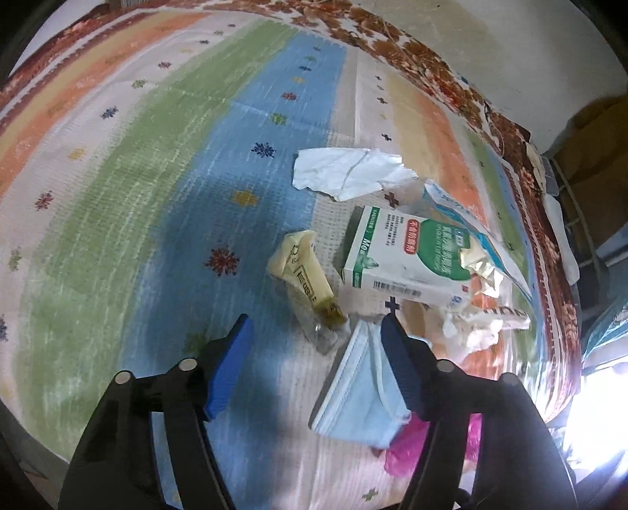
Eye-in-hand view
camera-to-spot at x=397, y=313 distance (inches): 8.0
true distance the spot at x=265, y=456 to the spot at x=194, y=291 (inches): 4.8
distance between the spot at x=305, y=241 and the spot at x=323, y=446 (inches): 5.9
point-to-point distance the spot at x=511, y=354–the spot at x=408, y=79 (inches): 27.5
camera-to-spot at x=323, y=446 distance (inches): 5.3
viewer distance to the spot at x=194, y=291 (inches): 5.7
